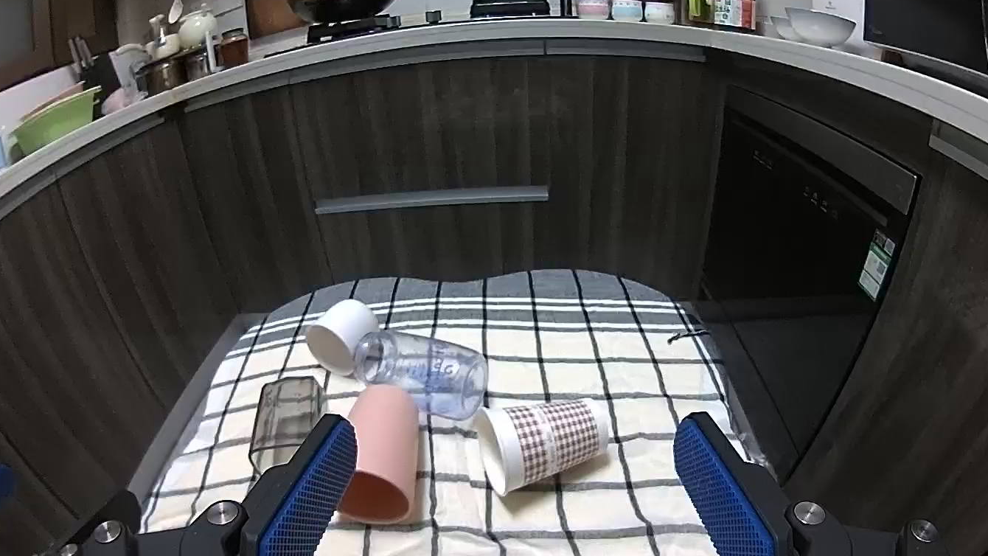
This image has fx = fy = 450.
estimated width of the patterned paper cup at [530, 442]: 2.2 in
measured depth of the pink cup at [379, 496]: 13.1 in
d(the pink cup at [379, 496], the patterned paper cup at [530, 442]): 5.3 in
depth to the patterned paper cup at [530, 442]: 12.8 in
